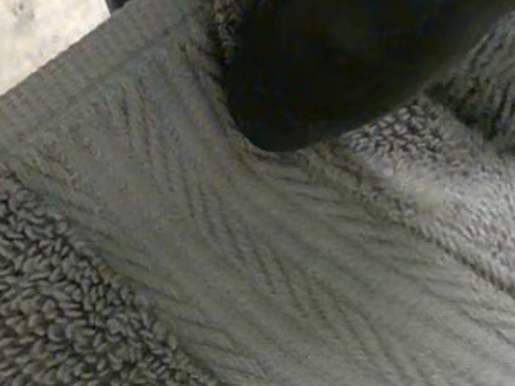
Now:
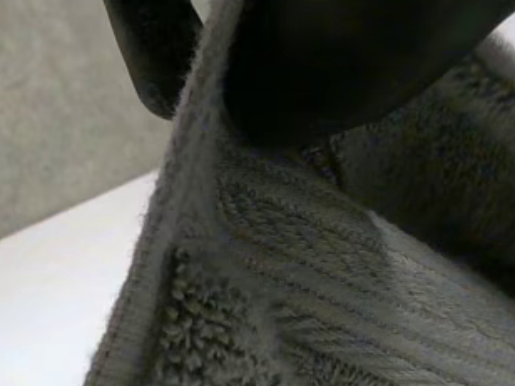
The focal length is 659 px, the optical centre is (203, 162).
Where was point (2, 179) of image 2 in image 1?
out of view
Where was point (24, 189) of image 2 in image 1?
out of view
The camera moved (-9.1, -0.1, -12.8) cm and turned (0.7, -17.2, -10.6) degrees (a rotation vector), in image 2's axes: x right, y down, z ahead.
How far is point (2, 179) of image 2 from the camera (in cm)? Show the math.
Match in image 1: out of view, so can't triangulate
Estimated depth ≈ 66.8 cm
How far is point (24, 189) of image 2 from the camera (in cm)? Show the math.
Match in image 1: out of view, so can't triangulate
Estimated depth ≈ 68.0 cm
